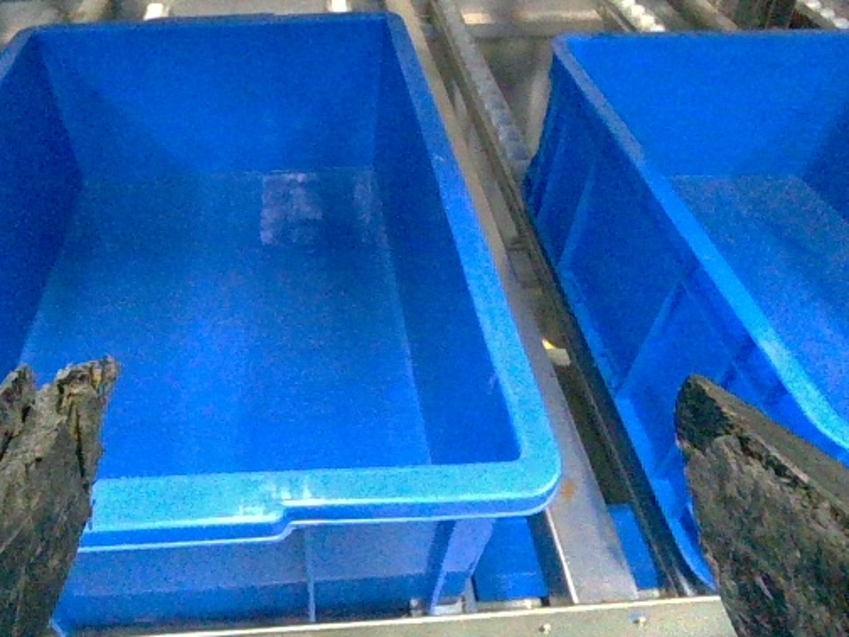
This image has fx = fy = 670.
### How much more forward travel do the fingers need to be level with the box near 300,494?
4.1 in

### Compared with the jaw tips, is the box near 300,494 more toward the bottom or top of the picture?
bottom

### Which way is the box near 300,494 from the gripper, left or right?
left

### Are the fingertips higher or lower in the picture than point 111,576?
higher

